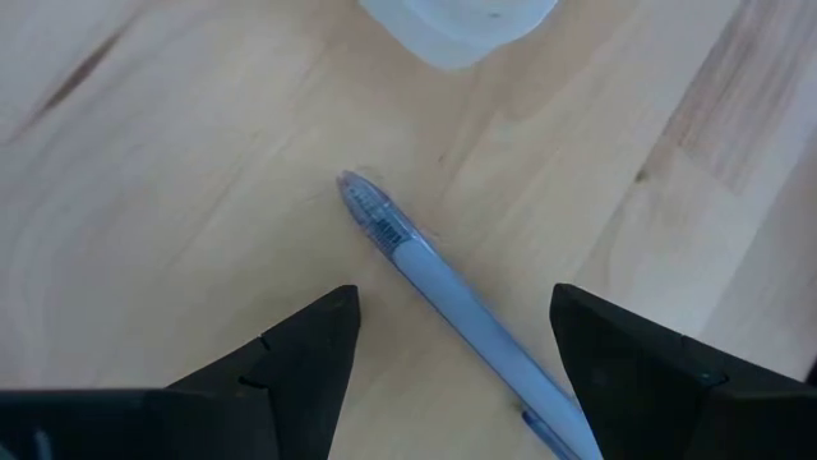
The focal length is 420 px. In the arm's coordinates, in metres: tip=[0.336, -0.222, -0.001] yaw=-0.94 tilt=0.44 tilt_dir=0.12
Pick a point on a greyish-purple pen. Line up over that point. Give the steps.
Greyish-purple pen: at (434, 274)
Going straight down, the gripper lands at: (450, 306)
Offset right in the picture ≈ -0.006 m
Offset up in the picture ≈ 0.009 m
Picture right, in the arm's axes = (cos(yaw), sin(yaw)) = (cos(-0.94), sin(-0.94)) = (0.590, -0.808)
Picture up, in the arm's axes = (-sin(yaw), cos(yaw)) = (0.808, 0.590)
Move = offset right · picture right + offset up · picture up = -0.006 · (0.590, -0.808) + 0.009 · (0.808, 0.590) = (0.004, 0.010) m
Target = tip + move = (0.336, -0.222) + (0.004, 0.010) = (0.340, -0.212) m
Distance to move = √(0.004² + 0.010²) = 0.011 m
Lined up to begin with (within 0.02 m)? 0.011 < 0.02, so yes
